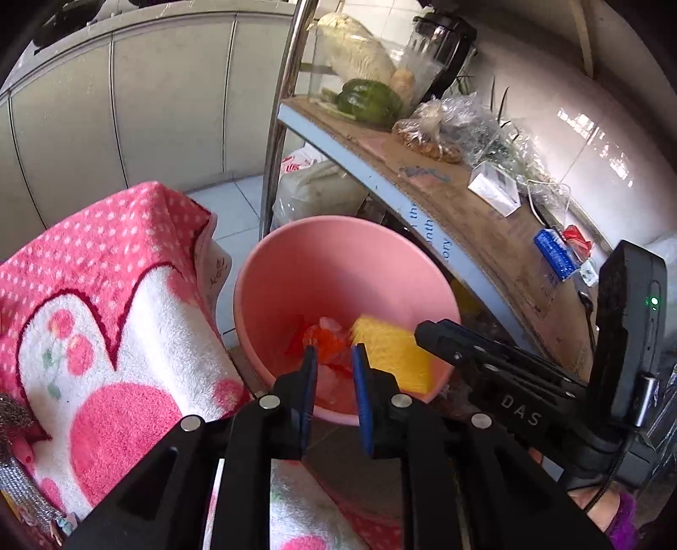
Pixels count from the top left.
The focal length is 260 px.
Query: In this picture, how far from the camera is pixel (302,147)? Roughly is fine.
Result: 1.05 metres
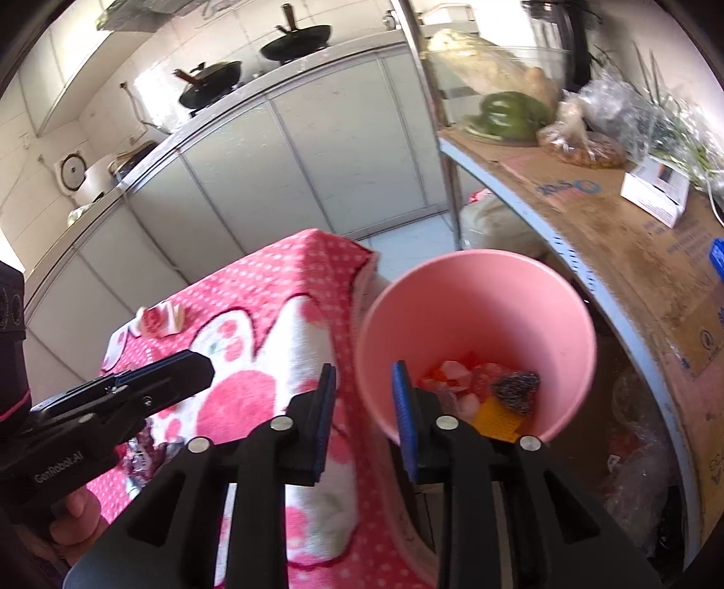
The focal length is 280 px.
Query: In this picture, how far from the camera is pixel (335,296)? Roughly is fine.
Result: 0.32 metres
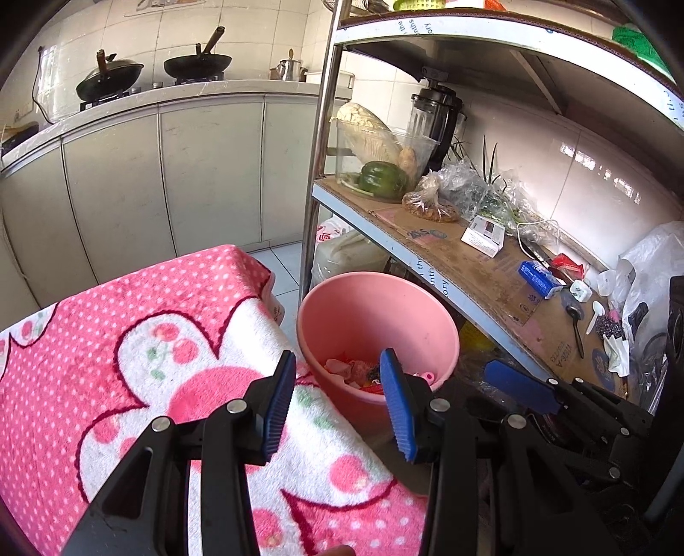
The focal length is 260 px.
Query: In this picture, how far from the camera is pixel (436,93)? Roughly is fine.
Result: 0.49 metres
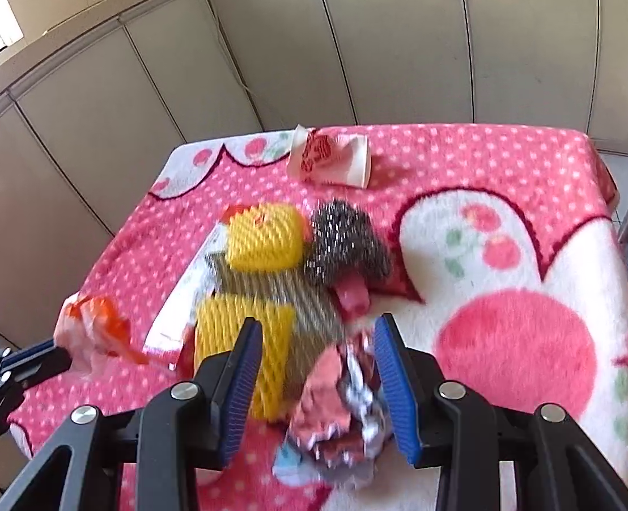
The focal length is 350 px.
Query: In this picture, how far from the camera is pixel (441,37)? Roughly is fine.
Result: 0.79 metres
